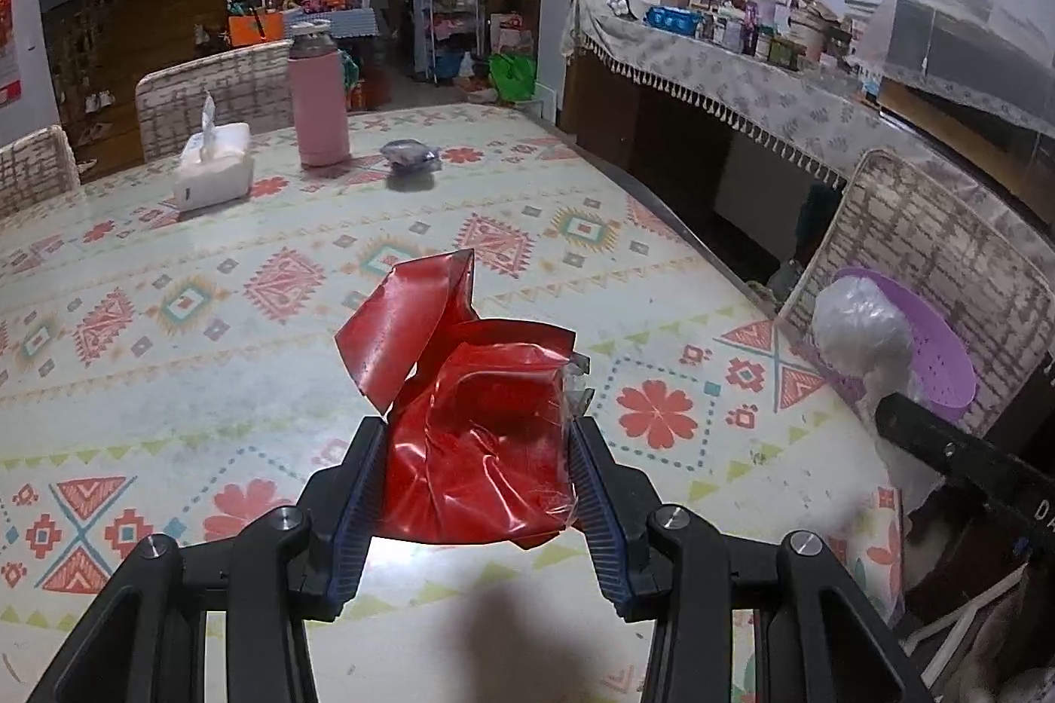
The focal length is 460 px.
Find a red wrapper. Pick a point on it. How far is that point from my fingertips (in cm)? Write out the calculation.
Where the fingertips would meet: pixel (479, 429), depth ≈ 13.1 cm
Red wrapper: pixel (475, 461), depth ≈ 10.6 cm
Ahead = object depth - fingertip depth = 10.6 - 13.1 = -2.5 cm
Right of the fingertips ≈ -0.1 cm
Down from the fingertips ≈ 0.2 cm
Straight-line distance = √(ahead² + right² + down²) = √((-2.5)² + (-0.1)² + 0.2²) = 2.5 cm
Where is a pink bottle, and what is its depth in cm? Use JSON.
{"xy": [316, 70], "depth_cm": 47.4}
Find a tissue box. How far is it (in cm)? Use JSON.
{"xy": [220, 179], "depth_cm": 46.2}
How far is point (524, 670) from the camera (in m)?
0.159
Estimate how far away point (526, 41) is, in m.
3.167
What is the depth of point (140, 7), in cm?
251.2
